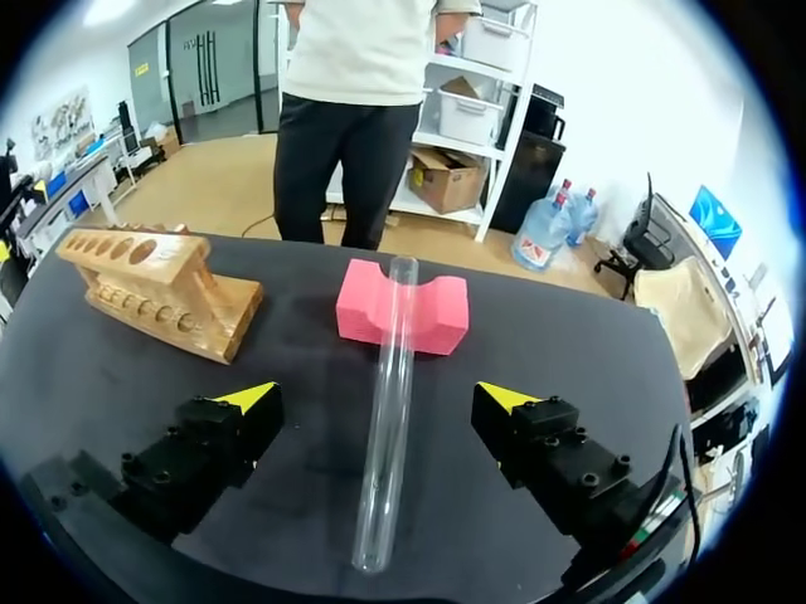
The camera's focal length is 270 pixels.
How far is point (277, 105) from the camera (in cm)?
245.4
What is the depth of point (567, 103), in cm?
105.1
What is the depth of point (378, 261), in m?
0.237
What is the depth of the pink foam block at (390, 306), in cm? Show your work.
Real size: about 8.1 cm
Edge pixels: (338, 297), (468, 320)
Size in the image = sqrt((468 - 338)^2 + (320 - 297)^2) = 132 px
Distance from the camera = focal length * real size / size in the image = 270 * 8.1 / 132 = 16.6 cm
